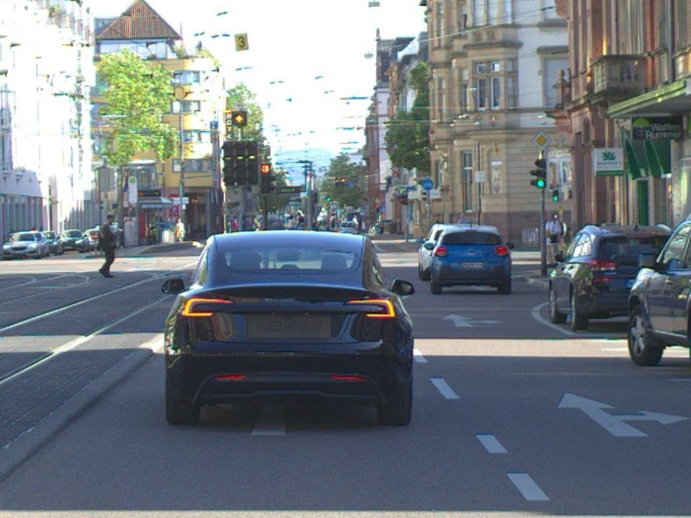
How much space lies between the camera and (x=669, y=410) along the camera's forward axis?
2125 centimetres

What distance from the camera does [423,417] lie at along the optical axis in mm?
19068

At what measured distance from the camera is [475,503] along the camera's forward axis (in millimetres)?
14770

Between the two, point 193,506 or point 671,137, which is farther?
point 671,137

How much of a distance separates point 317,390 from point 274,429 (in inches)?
32.5

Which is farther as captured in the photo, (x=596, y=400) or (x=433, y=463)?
(x=596, y=400)

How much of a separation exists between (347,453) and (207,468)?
1456 millimetres

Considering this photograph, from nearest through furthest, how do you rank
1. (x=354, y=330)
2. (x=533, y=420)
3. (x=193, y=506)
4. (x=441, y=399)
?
(x=193, y=506)
(x=354, y=330)
(x=533, y=420)
(x=441, y=399)

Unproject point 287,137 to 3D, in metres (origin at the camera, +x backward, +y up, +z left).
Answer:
(-70.90, 3.25, 1.56)

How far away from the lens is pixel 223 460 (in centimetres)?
1703

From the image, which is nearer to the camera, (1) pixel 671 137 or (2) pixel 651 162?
(1) pixel 671 137

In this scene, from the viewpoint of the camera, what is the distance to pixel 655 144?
65.1 m

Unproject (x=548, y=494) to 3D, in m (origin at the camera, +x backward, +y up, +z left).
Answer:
(-15.23, -1.35, -1.17)

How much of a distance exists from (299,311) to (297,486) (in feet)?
10.2

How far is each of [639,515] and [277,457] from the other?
142 inches

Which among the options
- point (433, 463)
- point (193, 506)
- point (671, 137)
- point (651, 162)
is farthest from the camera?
point (651, 162)

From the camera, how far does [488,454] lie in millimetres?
17534

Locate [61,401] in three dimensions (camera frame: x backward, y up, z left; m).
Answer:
(-20.85, -1.12, 2.25)

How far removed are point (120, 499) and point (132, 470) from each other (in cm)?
149

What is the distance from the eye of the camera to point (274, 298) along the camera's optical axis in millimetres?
18278

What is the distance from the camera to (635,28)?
72093mm

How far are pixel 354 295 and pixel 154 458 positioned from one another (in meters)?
2.25

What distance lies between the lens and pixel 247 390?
18.4 m
